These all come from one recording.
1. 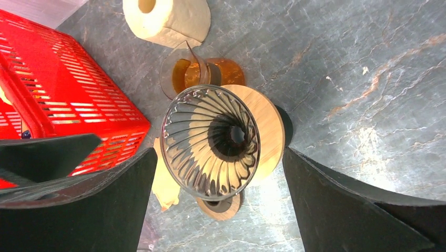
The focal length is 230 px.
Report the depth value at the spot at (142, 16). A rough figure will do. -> 36 cm.
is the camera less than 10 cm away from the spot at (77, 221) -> Yes.
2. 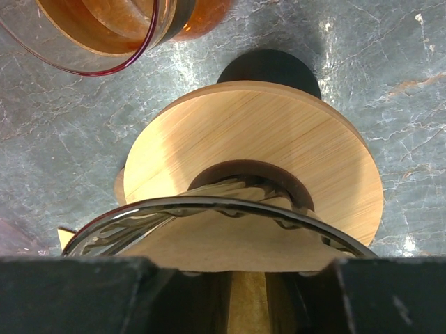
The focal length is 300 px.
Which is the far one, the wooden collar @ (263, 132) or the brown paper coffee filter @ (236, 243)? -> The wooden collar.
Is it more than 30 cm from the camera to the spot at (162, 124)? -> No.
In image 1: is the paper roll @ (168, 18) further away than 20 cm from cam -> Yes.
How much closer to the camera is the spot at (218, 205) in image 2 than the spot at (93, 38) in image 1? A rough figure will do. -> 49 cm.
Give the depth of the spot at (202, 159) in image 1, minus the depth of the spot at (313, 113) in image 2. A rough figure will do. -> 15 cm.
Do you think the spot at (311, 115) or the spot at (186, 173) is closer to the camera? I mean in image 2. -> The spot at (311, 115).
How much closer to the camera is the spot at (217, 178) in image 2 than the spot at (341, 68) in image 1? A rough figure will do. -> 20 cm.
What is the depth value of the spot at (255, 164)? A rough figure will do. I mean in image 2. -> 12 cm.
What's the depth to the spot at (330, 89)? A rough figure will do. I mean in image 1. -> 34 cm.
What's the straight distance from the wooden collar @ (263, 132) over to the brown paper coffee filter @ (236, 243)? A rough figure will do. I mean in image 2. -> 5 cm.
